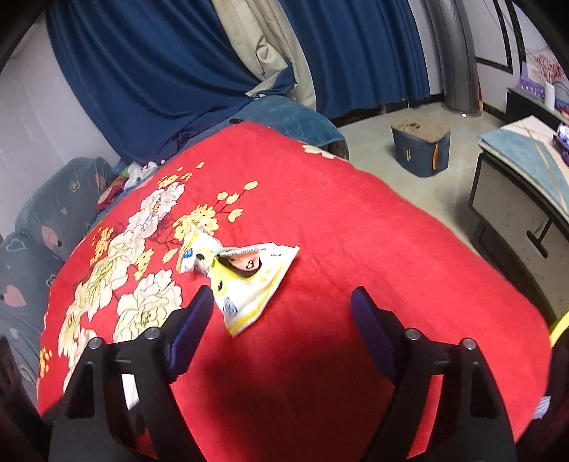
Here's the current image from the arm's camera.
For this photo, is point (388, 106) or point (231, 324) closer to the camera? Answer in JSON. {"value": "point (231, 324)"}
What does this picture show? A crumpled wrapper lies on a bed with a floral cover in a room with curtains, while black gripper fingers show at the bottom of the view.
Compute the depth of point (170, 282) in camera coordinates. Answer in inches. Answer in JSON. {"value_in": 8.1}
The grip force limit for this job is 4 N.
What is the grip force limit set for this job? 4 N
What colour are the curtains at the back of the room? Dark blue, with a beige part
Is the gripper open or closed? The gripper is open.
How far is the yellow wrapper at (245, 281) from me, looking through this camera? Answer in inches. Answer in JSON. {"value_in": 5.9}
